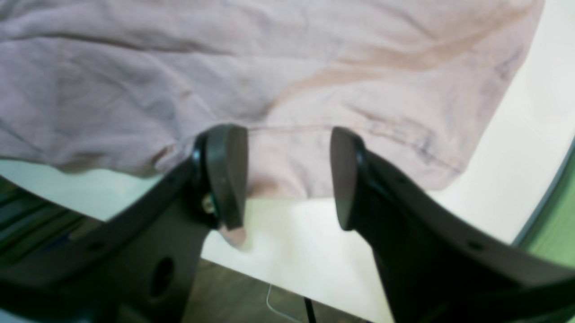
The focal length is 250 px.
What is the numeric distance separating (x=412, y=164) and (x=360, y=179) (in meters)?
0.121

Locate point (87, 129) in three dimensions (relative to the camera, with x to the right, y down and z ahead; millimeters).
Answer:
(-130, -21, 158)

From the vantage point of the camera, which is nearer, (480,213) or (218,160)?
(218,160)

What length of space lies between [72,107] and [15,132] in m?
0.042

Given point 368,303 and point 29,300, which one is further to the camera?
point 368,303

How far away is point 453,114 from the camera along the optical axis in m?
0.176

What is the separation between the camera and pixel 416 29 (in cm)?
16.3

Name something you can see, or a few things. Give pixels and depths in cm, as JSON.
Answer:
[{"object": "table", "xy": [516, 143], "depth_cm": 18.6}]

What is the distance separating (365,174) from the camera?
0.082 metres

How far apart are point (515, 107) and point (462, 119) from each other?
0.142ft

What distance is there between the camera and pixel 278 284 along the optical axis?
197 mm

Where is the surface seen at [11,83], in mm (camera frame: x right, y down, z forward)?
(-171, -48, 148)

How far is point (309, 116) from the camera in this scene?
168mm

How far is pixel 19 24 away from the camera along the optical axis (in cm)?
14.1

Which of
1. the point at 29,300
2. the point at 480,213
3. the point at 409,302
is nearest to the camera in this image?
the point at 29,300

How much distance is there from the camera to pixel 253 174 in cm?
17.3

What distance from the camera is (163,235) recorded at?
67mm

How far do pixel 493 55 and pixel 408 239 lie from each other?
0.180 m
